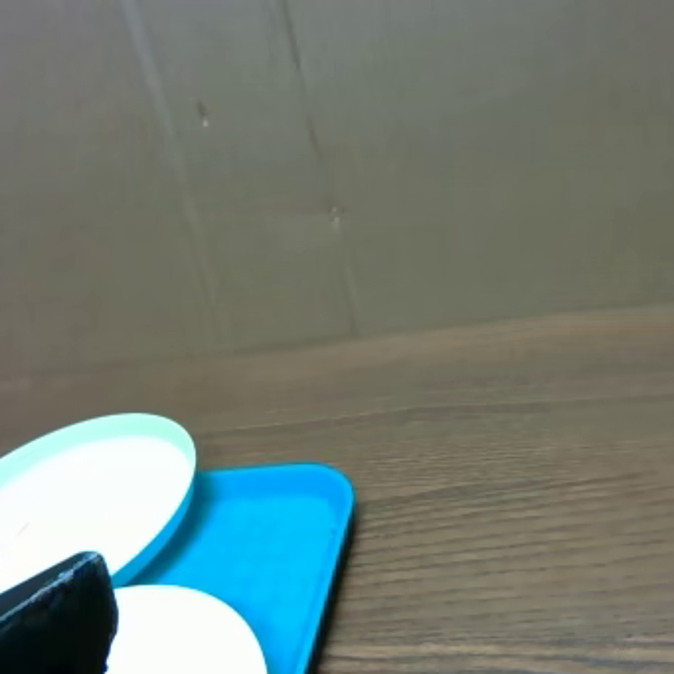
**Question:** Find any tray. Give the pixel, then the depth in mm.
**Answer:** [275, 524], 405 millimetres

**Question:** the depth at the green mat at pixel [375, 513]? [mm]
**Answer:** This image doesn't seem to have a green mat in it.

